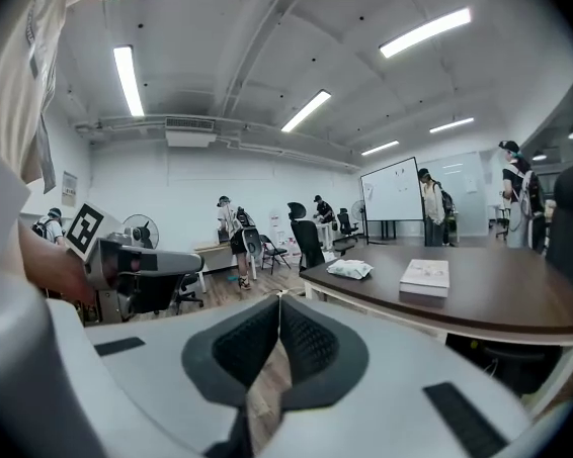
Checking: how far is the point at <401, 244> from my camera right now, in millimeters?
Roughly 3668 mm
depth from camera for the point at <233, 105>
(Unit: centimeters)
Roughly 239.7 cm
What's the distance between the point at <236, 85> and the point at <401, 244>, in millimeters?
Roughly 5259 mm
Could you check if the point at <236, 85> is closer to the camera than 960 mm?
No
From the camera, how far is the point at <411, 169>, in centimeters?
Roughly 174.2 cm
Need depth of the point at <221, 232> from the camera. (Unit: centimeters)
Roughly 234.5 cm
